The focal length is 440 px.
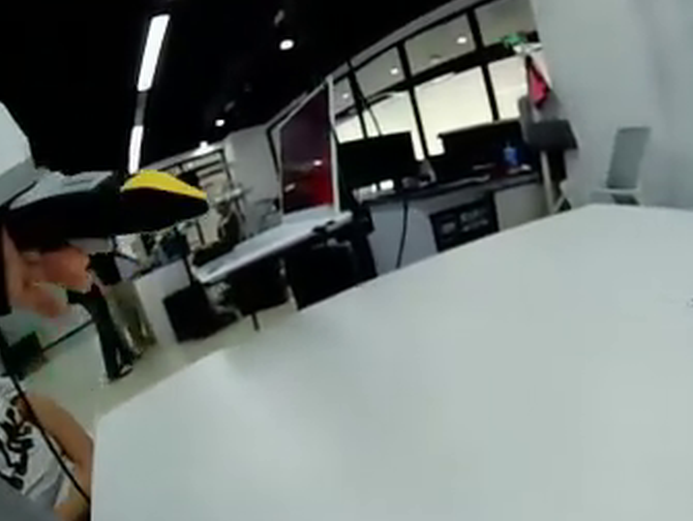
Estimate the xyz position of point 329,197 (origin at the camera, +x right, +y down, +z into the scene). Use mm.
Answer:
(-29, -106, 731)

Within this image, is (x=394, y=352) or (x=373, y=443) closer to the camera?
(x=373, y=443)

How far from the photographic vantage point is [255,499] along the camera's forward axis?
25.6cm

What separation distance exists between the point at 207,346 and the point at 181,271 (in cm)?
83.2

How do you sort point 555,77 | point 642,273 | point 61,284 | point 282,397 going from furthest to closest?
1. point 555,77
2. point 642,273
3. point 282,397
4. point 61,284

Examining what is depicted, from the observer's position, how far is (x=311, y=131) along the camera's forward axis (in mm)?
788

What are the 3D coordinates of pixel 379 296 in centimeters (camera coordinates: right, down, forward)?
(4.8, 5.3, 63.3)

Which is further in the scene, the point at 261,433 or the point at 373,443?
the point at 261,433

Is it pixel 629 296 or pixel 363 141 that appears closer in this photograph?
pixel 629 296

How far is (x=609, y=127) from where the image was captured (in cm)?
202.2

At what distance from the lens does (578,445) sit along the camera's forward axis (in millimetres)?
217

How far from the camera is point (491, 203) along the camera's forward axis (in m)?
2.297

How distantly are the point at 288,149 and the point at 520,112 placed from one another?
2.007m

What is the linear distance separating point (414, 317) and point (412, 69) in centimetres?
417.3

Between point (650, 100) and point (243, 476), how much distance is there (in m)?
2.451

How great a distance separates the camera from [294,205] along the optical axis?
0.930m

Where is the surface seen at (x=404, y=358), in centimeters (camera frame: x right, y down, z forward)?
(5.5, 9.3, 40.5)

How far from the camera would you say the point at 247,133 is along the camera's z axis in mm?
5436

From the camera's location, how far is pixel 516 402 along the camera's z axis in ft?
0.926

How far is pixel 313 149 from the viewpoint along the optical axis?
78.5 centimetres

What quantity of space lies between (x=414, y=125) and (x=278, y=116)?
1.976 m

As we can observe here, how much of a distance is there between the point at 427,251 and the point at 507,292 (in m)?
1.704

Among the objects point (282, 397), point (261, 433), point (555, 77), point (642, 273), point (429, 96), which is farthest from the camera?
point (429, 96)
